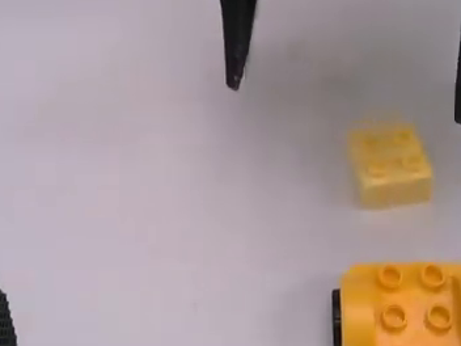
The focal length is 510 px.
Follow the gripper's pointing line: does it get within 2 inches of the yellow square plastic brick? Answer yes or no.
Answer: No.
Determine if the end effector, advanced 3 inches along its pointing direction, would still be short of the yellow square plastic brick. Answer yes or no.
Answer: Yes.
